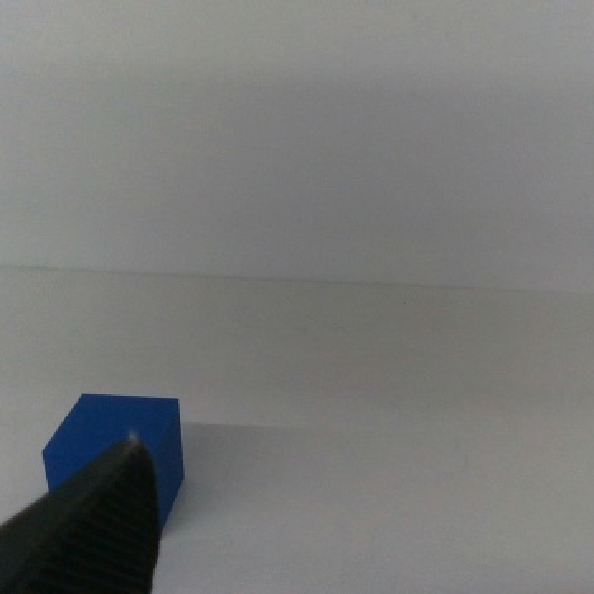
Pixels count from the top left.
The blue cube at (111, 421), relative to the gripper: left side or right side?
left

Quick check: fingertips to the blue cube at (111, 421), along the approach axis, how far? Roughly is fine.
23 centimetres

